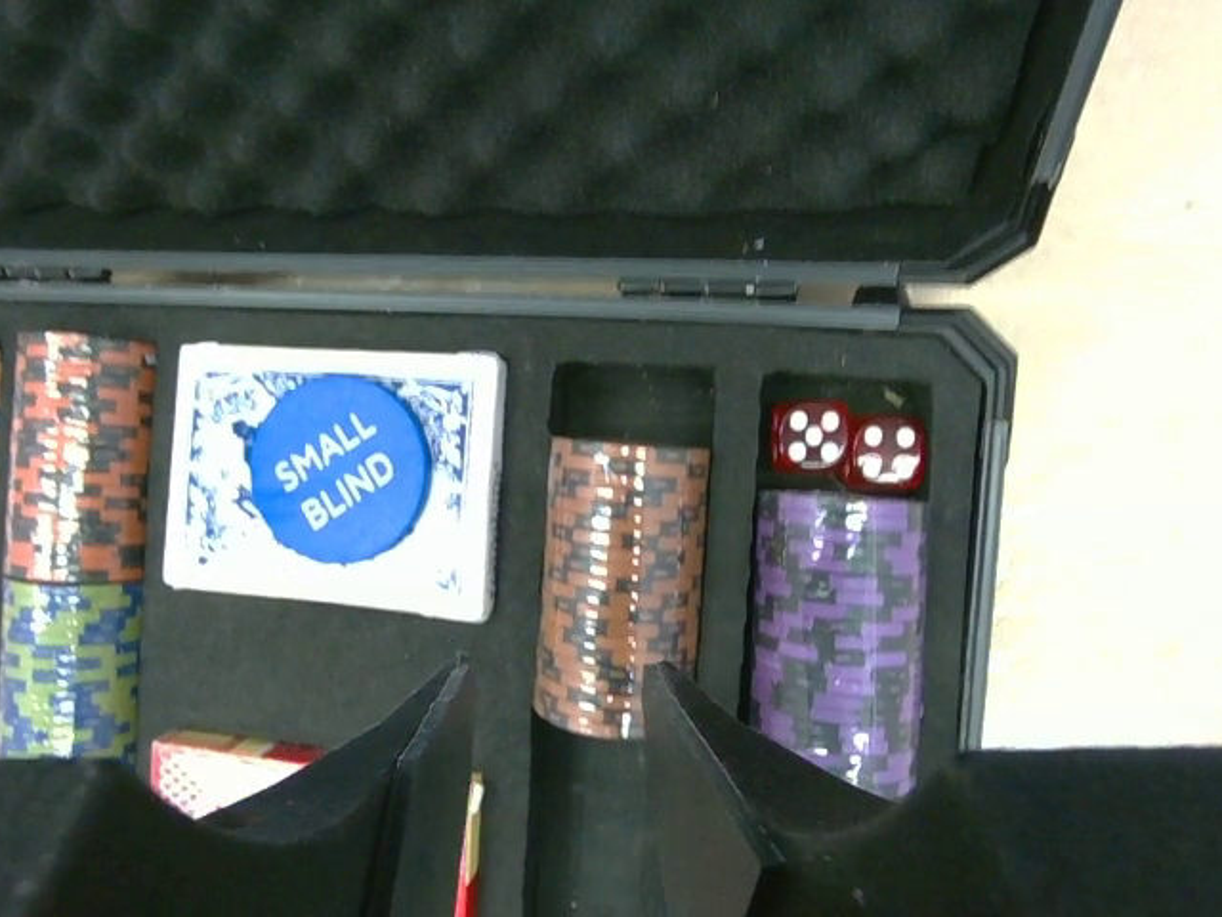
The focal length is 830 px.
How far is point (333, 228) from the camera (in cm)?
22.2
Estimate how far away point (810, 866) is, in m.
0.049
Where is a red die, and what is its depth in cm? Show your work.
Location: (808, 421)
Edges: (772, 436), (848, 436)
Apparent size = 848 - 772 = 76 px
True size ≈ 1.8 cm
Distance = focal length * true size / apparent size = 830 * 1.8 / 76 = 19.7 cm
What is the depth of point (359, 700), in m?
0.220
